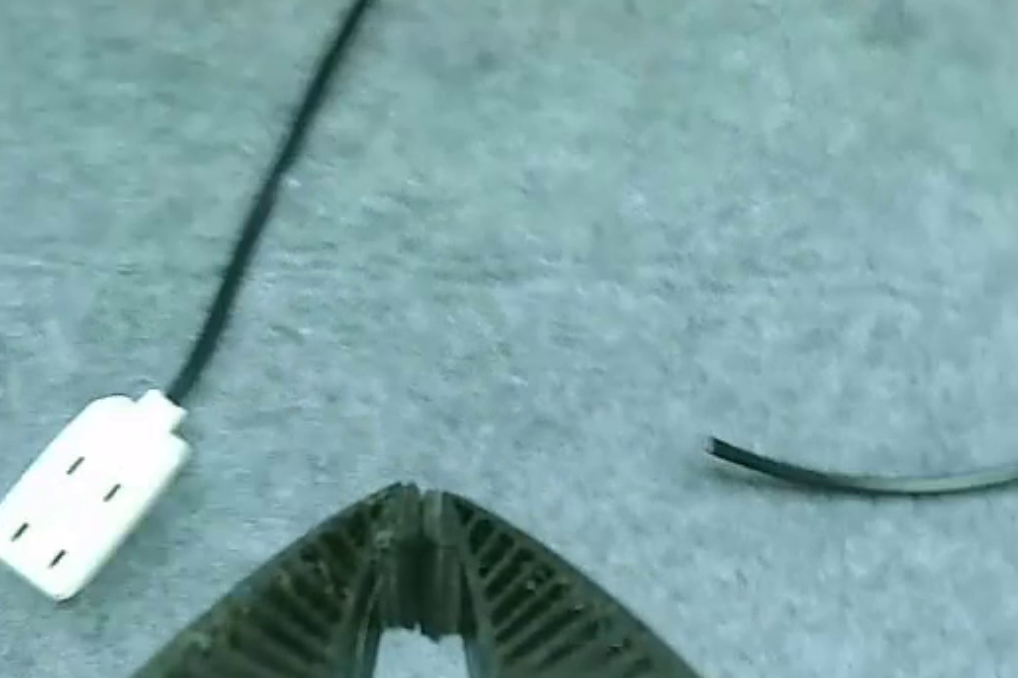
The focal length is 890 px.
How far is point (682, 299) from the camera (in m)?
0.27
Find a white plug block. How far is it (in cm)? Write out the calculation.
Pixel: (105, 467)
Edge pixels: (18, 574), (164, 398)
Size in pixels = √((164 − 18)² + (574 − 398)²) = 229 px
Physical size ≈ 6.2 cm
Depth = focal length × physical size ÷ size in pixels = 890 × 6.2 ÷ 229 = 24.1 cm
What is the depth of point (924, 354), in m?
0.28
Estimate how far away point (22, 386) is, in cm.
25.2
